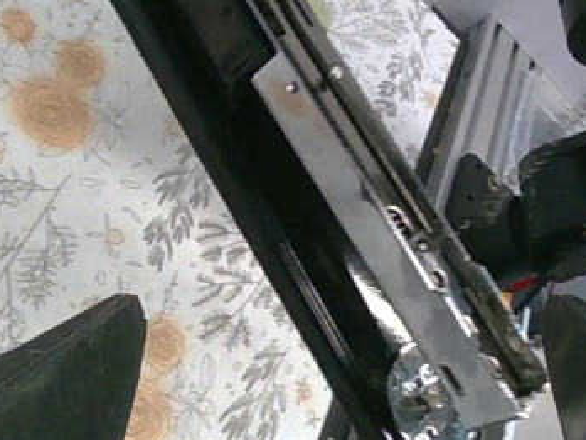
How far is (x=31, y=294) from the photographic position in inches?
14.66

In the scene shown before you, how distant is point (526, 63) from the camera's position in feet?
2.549

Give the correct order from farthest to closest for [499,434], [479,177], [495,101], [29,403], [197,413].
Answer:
[495,101], [479,177], [499,434], [197,413], [29,403]

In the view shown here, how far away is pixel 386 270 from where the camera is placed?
159 mm

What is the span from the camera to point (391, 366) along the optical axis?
0.546 feet

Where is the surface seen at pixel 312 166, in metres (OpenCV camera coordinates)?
(0.005, -0.012, 0.163)

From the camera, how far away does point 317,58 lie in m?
0.160

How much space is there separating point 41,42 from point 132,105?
0.061 m

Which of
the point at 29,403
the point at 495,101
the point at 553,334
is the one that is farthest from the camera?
the point at 495,101

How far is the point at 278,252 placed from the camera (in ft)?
0.564

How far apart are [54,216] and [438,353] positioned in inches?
11.29

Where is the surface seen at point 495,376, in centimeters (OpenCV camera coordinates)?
(4.3, 3.3, 15.1)

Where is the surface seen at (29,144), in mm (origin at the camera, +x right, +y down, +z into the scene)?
(-140, -41, 400)

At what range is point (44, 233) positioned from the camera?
0.387 meters

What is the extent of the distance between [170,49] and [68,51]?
289 millimetres

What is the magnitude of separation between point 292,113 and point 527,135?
0.610 m

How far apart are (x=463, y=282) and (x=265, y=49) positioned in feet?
0.220

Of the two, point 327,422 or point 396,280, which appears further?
point 327,422

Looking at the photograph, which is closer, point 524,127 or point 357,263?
point 357,263

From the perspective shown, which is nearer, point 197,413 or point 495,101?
point 197,413

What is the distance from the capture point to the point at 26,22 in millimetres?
427

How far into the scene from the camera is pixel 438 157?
2.021ft
